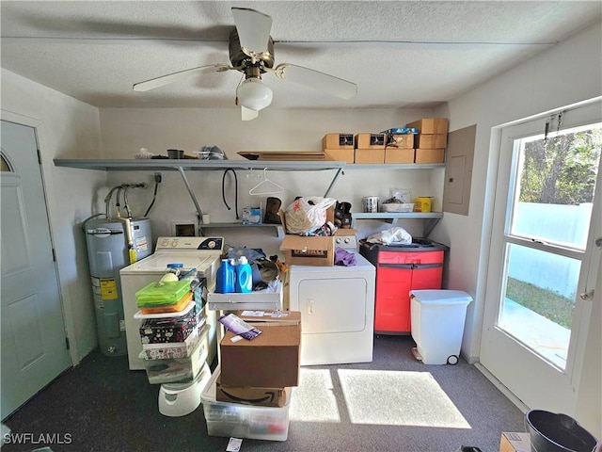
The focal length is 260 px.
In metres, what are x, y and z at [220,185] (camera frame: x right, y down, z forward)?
(-0.84, -0.42, 2.67)

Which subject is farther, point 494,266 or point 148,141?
point 148,141

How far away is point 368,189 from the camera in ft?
9.04

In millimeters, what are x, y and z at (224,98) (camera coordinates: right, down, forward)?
(-681, -1132, 2283)

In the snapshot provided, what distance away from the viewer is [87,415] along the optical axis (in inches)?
67.7

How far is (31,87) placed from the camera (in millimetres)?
1838

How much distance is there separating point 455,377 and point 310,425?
1238 mm

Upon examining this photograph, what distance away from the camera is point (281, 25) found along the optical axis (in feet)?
4.11

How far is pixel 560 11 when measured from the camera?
117 cm

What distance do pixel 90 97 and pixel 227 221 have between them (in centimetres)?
156

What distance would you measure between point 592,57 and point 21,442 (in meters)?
3.81

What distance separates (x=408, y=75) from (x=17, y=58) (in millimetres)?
2484

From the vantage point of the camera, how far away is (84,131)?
2.35 m

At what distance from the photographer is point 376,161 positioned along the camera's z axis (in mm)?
2453

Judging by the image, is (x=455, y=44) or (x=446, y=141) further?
(x=446, y=141)

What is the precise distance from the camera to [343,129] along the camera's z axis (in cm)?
268

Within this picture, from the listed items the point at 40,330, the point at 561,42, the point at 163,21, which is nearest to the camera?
the point at 163,21

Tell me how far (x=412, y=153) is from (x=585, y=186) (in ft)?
4.07

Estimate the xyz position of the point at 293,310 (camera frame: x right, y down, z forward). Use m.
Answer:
(-0.07, 0.69, 2.12)

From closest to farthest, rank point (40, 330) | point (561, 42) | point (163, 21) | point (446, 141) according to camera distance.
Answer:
point (163, 21) → point (561, 42) → point (40, 330) → point (446, 141)

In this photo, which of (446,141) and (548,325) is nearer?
(548,325)

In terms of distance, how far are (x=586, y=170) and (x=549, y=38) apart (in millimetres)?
744

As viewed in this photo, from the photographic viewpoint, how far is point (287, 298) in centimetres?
218
